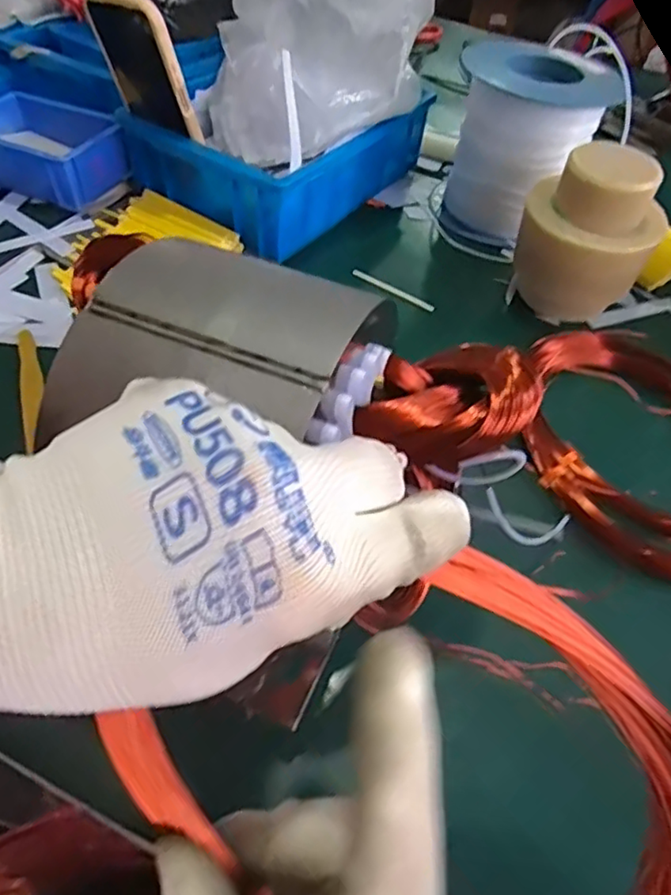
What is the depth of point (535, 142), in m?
0.544
